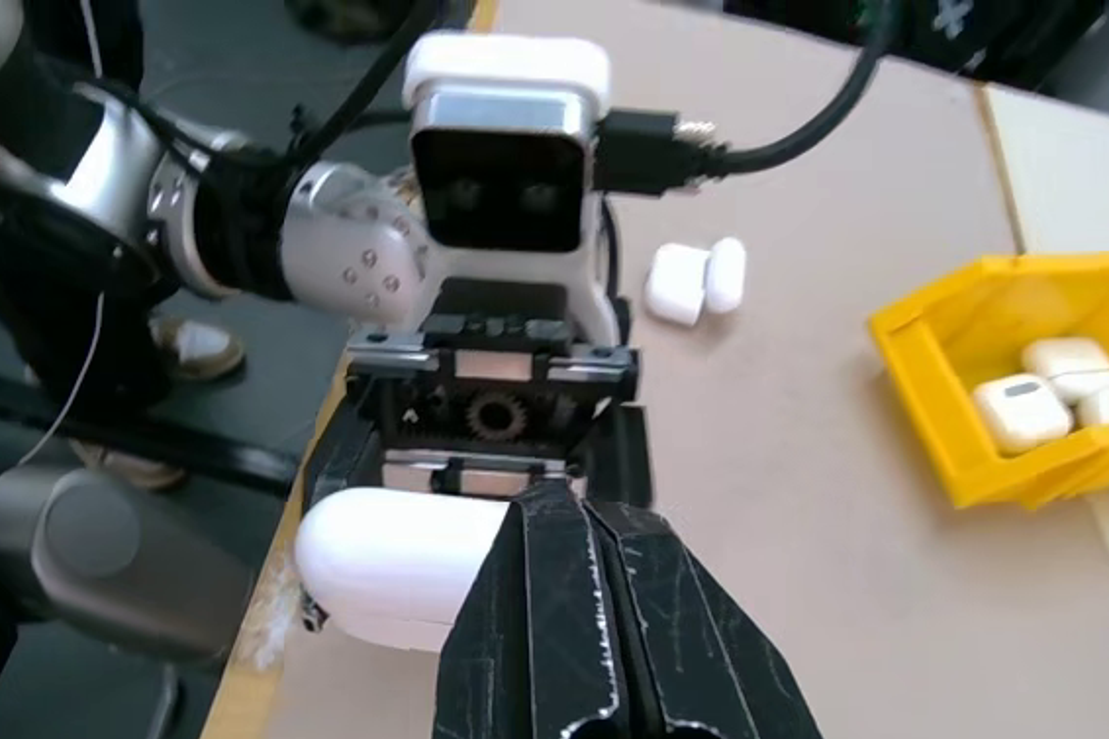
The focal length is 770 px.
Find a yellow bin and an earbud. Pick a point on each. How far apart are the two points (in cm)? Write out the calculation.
Yellow bin: pixel (955, 334), depth ≈ 43.5 cm
Earbud: pixel (694, 283), depth ≈ 42.8 cm
Gap across the image ≈ 15.3 cm
Depth gap = 43.5 - 42.8 = 0.7 cm
Distance = √(gap across the image² + depth gap²) = √(15.3² + 0.7²) = 15.3 cm
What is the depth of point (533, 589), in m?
0.069
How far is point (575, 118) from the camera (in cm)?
16.5
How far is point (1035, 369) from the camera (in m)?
0.443
